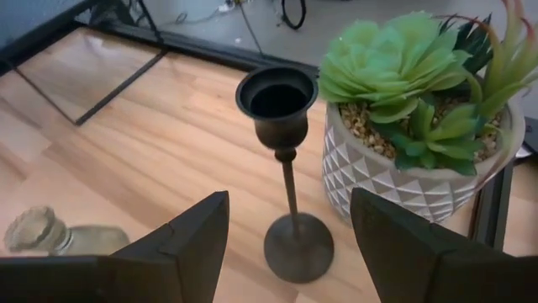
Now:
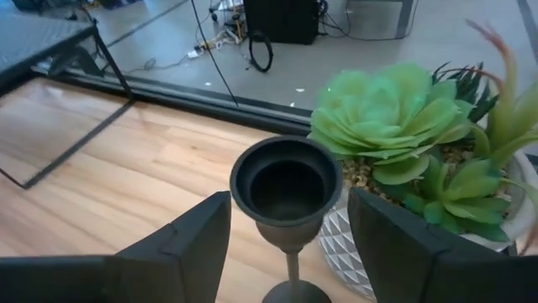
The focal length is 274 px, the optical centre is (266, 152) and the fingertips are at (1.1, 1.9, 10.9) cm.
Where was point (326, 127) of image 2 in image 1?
[332, 72]
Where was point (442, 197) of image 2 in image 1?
[427, 137]
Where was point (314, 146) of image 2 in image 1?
[302, 72]
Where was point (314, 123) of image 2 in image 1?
[322, 68]
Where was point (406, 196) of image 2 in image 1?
[394, 135]
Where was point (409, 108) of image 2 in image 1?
[409, 57]
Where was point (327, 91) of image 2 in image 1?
[338, 40]
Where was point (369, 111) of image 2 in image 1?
[373, 58]
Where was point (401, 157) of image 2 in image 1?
[392, 99]
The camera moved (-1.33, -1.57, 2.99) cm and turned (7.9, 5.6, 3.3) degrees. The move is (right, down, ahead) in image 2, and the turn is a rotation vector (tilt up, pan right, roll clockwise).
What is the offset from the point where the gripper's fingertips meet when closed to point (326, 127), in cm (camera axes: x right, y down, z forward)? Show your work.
In image 1: (332, 72)
Lens distortion: small
Without the rotation = (332, 72) rotated by (-7.9, -5.6, -3.3) degrees = (299, 110)
Shift in x = 299 - 326 = -27 px
Pixels from centre = 299 - 266 = 33 px
Depth = (focal length · move right - pixels from centre · move ahead) / shift = (274 · (-1.33) - 33 · 2.99) / (-27) = (-364.42 - 98.67) / (-27) = -463.09 / (-27) = 17.2 cm
Right of the camera = (x - centre x) · depth / focal length = (326 - 266) · 17.2 / 274 = 3.8 cm
Down from the camera = (y - centre y) · depth / focal length = (127 - 152) · 17.2 / 274 = -1.6 cm
From the fingertips = (right, down, depth) - fingertips = (3.8, -1.6, 17.2) - (1.1, 1.9, 10.9) = (2.7, -3.5, 6.3) cm
Is that point where the fingertips would close? no
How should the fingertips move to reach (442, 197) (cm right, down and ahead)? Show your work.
In image 1: (427, 137)
Lens distortion: small
Without the rotation = (427, 137) rotated by (-7.9, -5.6, -3.3) degrees = (393, 167)
Shift in x = 393 - 442 = -49 px
Pixels from centre = 393 - 266 = 127 px
Depth = (focal length · move right - pixels from centre · move ahead) / shift = (274 · (-1.33) - 127 · 2.99) / (-49) = (-364.42 - 379.73) / (-49) = -744.15 / (-49) = 15.2 cm
Right of the camera = (x - centre x) · depth / focal length = (442 - 266) · 15.2 / 274 = 9.8 cm
Down from the camera = (y - centre y) · depth / focal length = (197 - 152) · 15.2 / 274 = 2.5 cm
From the fingertips = (right, down, depth) - fingertips = (9.8, 2.5, 15.2) - (1.1, 1.9, 10.9) = (8.7, 0.6, 4.3) cm
Is that point where the fingertips would close? no
